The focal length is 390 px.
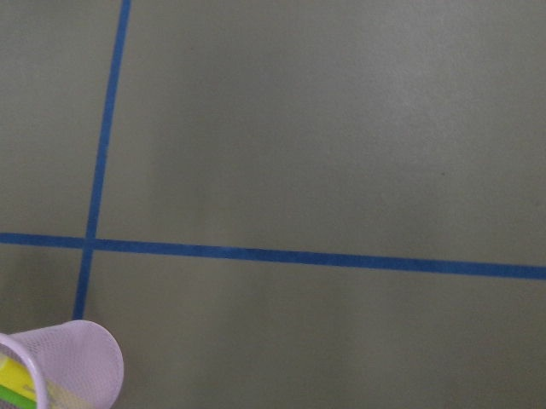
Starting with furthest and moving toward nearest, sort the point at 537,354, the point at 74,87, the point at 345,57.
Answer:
the point at 74,87 → the point at 345,57 → the point at 537,354

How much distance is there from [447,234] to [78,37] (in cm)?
38.5

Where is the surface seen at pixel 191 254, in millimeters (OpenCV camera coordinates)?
(-69, 43, 331)

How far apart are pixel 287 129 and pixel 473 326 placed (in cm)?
21.1

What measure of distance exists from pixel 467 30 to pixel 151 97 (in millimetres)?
281

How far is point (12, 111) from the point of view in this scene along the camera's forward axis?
15.12 inches

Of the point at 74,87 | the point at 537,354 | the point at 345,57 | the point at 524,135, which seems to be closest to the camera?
the point at 537,354

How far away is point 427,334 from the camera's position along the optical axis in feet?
0.96

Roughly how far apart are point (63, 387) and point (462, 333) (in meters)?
0.28

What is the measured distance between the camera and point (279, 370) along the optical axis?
0.31 meters

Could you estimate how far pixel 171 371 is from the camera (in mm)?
318

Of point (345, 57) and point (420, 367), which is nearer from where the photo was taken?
point (420, 367)

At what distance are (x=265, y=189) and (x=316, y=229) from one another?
0.05 meters

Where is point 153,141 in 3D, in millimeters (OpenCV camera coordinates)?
(-108, -55, 354)

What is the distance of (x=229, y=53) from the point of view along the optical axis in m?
0.36

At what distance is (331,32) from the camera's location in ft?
1.13

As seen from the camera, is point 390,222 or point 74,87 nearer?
point 390,222

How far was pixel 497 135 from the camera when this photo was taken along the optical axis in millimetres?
309

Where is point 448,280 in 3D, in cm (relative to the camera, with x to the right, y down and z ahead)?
(13.3, 5.9, 29.8)

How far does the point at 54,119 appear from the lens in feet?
1.23

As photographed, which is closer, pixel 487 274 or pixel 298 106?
pixel 487 274

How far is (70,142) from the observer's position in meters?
0.37

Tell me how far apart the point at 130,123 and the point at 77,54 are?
96mm
